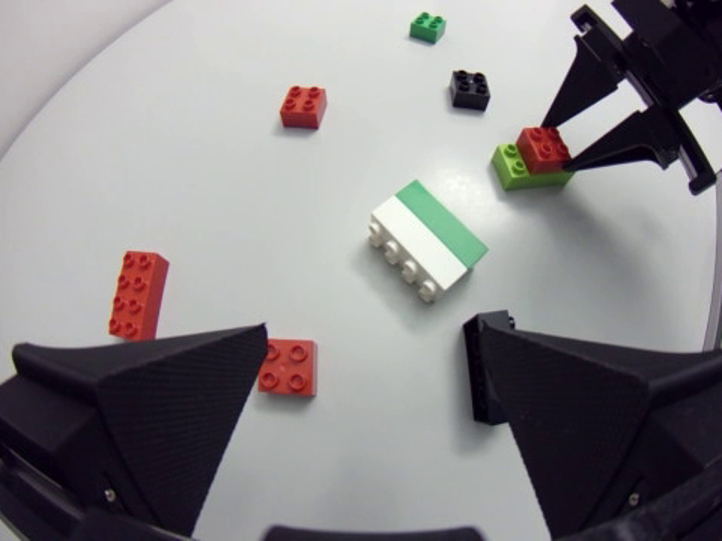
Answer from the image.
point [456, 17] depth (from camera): 32.7 cm
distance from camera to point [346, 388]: 19.7 cm
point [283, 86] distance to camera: 28.2 cm
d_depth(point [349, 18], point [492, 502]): 15.5 cm
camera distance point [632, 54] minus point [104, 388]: 9.1 cm
